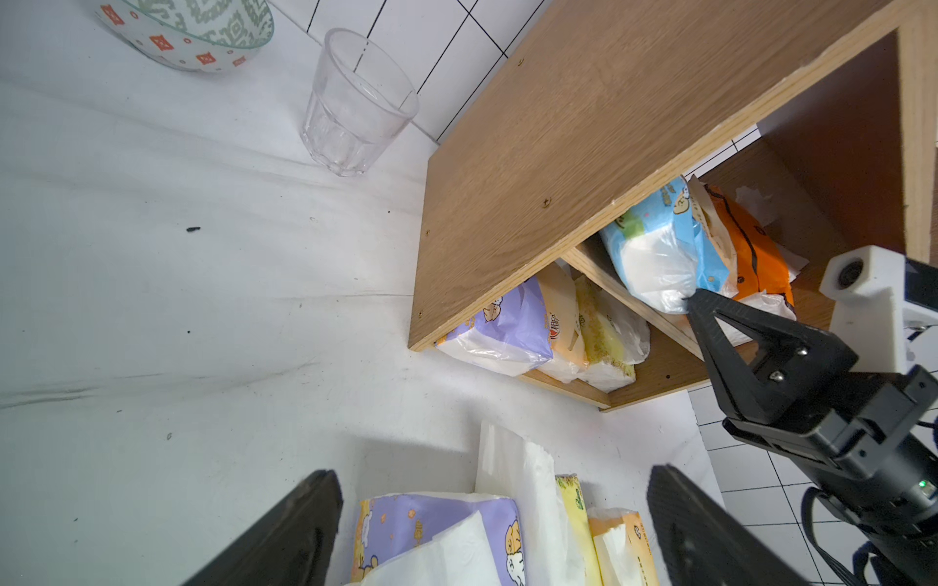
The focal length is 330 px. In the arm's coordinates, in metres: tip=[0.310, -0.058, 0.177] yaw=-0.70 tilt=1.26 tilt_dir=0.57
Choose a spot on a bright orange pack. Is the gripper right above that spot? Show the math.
Bright orange pack: at (751, 247)
Spot straight below the gripper: (287, 525)
Gap right in the image ≈ 0.271 m
Gap up in the image ≈ 0.214 m
Image right, in the arm's axes = (cos(yaw), sin(yaw)) = (cos(-0.70), sin(-0.70)) = (0.765, -0.644)
Image up, in the arm's axes = (-sin(yaw), cos(yaw)) = (0.644, 0.765)
Move = gap right × image right + gap up × image up = 0.271 × (0.765, -0.644) + 0.214 × (0.644, 0.765) = (0.345, -0.011) m
New position = tip + move = (0.310, -0.058) + (0.345, -0.011) = (0.655, -0.069) m
Length of the move = √(0.345² + (-0.011)²) = 0.345 m
Lined up (within 0.02 m)? 0.345 ≥ 0.02, so no
